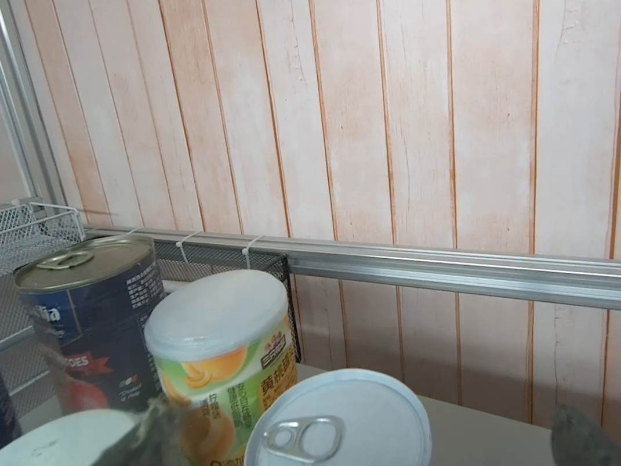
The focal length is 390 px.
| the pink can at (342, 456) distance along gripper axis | 32 mm |
